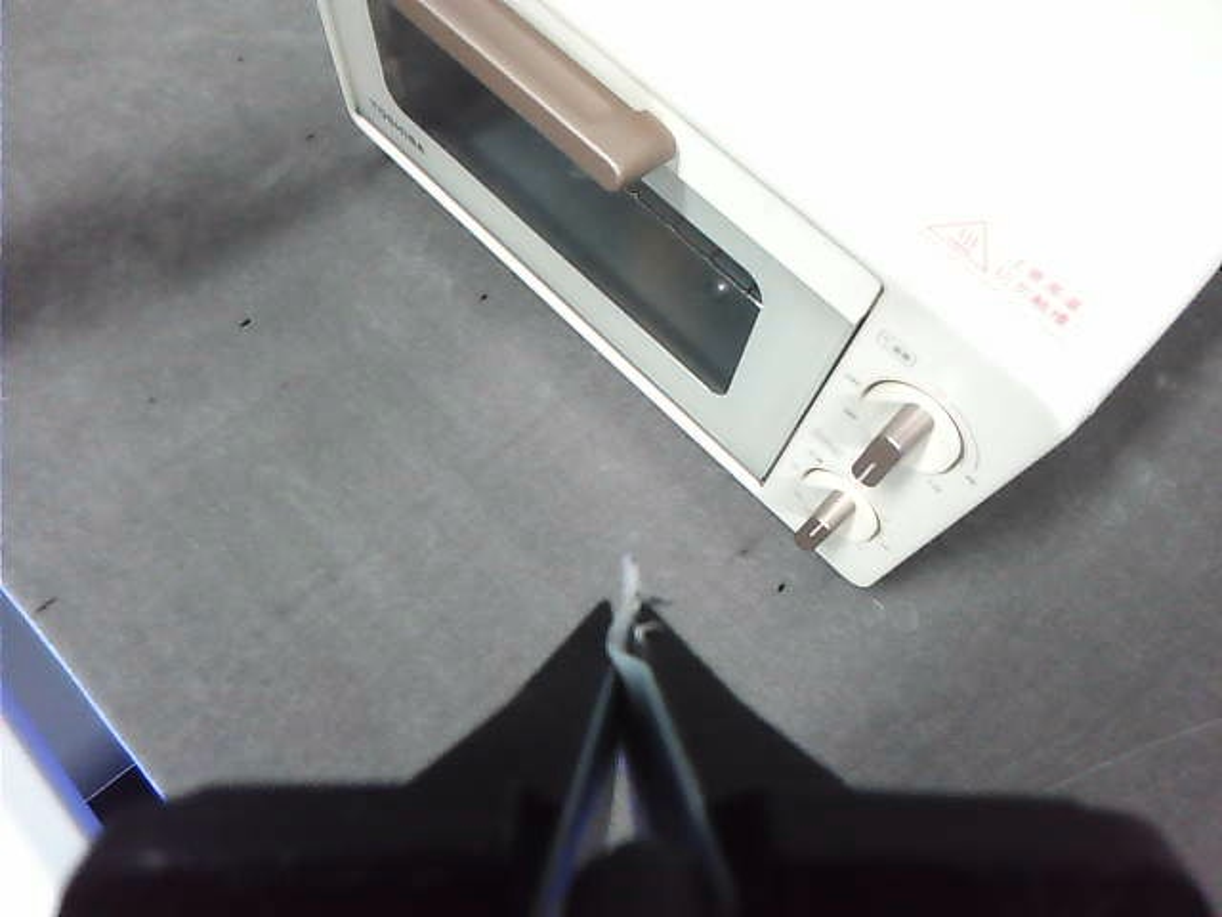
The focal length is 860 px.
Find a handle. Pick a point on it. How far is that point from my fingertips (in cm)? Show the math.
Where the fingertips would meet: at (625, 621), depth: about 13.4 cm
Handle: at (617, 142), depth: about 26.4 cm
Forward = object depth - fingertip depth = 26.4 - 13.4 = 13.0 cm
Right of the fingertips: about -0.3 cm
Down from the fingertips: about -12.2 cm
Total distance = sqrt(forward^2 + right^2 + down^2) = sqrt(13.0^2 + (-0.3)^2 + (-12.2)^2) = 17.8 cm
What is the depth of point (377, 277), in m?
0.458
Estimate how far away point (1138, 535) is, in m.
0.444
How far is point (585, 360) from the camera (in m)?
0.452
